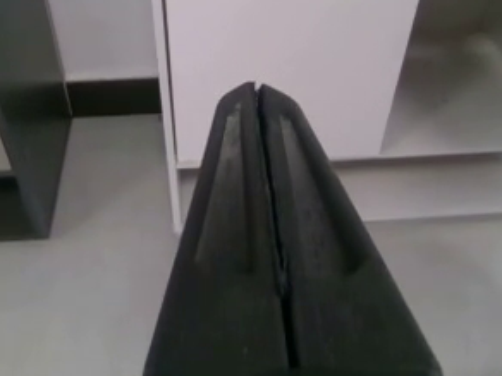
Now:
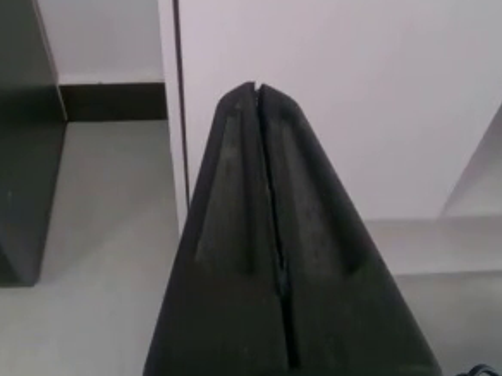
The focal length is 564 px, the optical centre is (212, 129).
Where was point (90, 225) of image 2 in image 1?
[93, 195]
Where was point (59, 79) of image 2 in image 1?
[66, 77]
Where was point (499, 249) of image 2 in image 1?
[440, 198]
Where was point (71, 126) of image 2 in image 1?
[75, 121]
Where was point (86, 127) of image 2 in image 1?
[88, 122]
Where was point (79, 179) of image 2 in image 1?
[84, 161]
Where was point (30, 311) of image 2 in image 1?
[42, 260]
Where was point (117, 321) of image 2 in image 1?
[118, 265]
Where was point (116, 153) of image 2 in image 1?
[115, 141]
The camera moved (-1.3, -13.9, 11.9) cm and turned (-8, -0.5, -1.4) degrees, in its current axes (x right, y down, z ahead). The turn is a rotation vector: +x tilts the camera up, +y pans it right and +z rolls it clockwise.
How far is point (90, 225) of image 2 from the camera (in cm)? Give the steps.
In image 1: (93, 195)
Lens distortion: small
Corrected for the turn = (93, 195) rotated by (8, 0.5, 1.4) degrees = (98, 113)
Parallax in y = 113 - 225 = -112 px
Pixels from centre = 113 - 129 = -16 px
Depth = (focal length × move down - pixels from centre × move ahead) / parallax = (564 × (-13.9) - (-16) × 11.9) / (-112) = (-7839.6 - (-190.4)) / (-112) = -7649.2 / (-112) = 68.3 cm
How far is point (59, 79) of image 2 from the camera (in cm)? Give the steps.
In image 1: (66, 77)
Lens distortion: small
Corrected for the turn = (66, 77) rotated by (8, 0.5, 1.4) degrees = (70, -7)
Parallax in y = -7 - 79 = -86 px
Pixels from centre = -7 - 129 = -136 px
Depth = (focal length × move down - pixels from centre × move ahead) / parallax = (564 × (-13.9) - (-136) × 11.9) / (-86) = (-7839.6 - (-1618.4)) / (-86) = -6221.2 / (-86) = 72.3 cm
